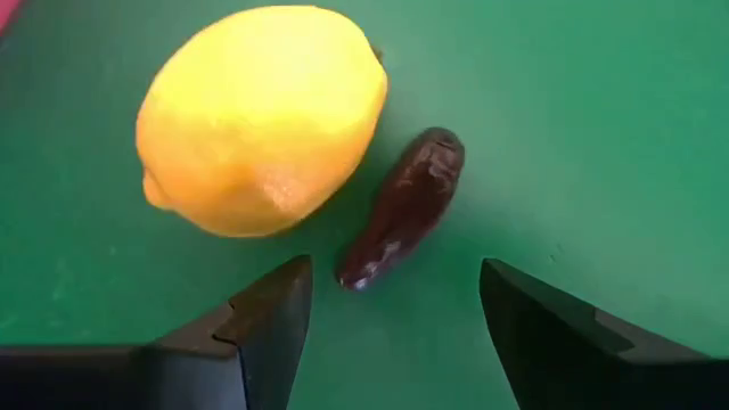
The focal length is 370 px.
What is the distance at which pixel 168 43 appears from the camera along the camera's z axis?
12.2 centimetres

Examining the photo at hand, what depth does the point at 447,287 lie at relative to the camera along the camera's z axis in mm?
127

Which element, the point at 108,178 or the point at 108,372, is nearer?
the point at 108,372

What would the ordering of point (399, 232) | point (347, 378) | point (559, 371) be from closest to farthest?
point (559, 371), point (399, 232), point (347, 378)

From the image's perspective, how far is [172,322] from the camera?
13.0cm

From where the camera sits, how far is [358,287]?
11.8cm

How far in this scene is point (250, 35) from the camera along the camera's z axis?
0.083 m

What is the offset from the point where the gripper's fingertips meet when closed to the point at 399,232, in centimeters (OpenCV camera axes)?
(0.0, -1.1, 0.0)

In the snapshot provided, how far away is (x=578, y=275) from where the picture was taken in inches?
4.98

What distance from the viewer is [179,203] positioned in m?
0.088

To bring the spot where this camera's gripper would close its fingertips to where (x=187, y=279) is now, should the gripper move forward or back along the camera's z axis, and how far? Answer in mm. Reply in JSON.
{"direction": "forward", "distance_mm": 19}

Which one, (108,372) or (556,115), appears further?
(556,115)

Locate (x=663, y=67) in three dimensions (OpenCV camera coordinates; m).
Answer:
(0.099, -0.046, 0.121)

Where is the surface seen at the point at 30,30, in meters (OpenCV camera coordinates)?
(-0.111, -0.059, 0.122)

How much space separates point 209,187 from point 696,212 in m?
0.154

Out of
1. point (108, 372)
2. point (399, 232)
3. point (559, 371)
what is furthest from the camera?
point (399, 232)

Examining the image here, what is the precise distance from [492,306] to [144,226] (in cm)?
11.6

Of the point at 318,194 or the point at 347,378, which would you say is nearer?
the point at 318,194

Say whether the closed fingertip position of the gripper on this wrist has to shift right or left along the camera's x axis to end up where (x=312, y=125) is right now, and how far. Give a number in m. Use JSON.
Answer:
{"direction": "left", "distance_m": 0.022}

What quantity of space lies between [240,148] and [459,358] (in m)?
0.102

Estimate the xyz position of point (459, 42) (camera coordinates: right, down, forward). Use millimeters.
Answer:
(32, -54, 121)

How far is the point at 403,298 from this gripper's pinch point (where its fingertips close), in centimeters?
2.3

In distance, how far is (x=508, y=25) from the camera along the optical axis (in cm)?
12.1

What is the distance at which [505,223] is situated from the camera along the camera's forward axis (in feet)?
0.412

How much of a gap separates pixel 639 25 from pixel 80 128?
0.190m

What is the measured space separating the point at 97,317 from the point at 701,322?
8.35 inches

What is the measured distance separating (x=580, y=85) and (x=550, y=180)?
0.107 ft
